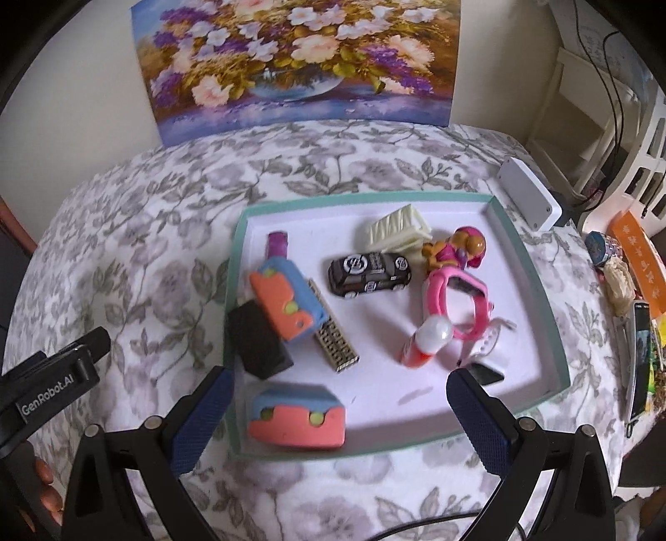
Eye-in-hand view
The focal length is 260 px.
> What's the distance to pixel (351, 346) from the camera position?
Around 19.2cm.
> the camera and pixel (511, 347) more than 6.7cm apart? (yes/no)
yes
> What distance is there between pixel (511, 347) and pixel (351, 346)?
Close to 11.9cm.
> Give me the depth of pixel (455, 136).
36.1cm, roughly.
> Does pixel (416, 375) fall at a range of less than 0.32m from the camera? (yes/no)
yes
